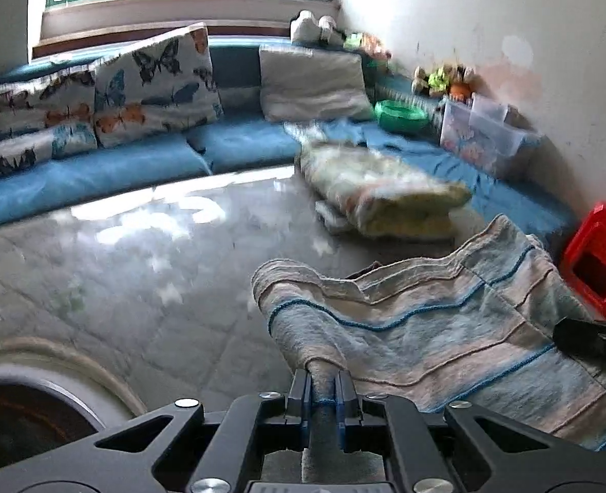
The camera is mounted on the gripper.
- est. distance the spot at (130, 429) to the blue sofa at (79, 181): 132 cm
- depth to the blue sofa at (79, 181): 114 cm
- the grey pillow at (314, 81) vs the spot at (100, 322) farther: the grey pillow at (314, 81)
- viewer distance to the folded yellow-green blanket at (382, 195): 39 cm
